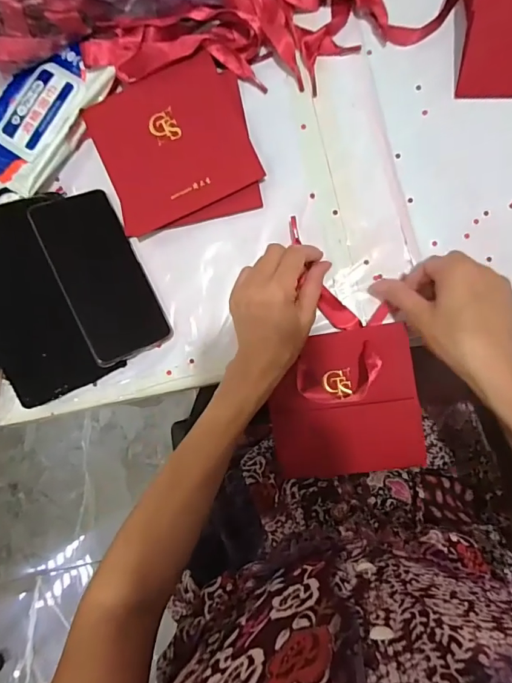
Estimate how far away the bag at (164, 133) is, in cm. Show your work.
Edges: (159, 70), (204, 220)
Physical span ~ 15.5 cm
Span in pixels = sqrt((204 - 159)**2 + (220 - 70)**2) = 157 px
Focal length ~ 430 px
Distance = focal length * physical span / span in pixels = 430 * 15.5 / 157 = 42.5 cm
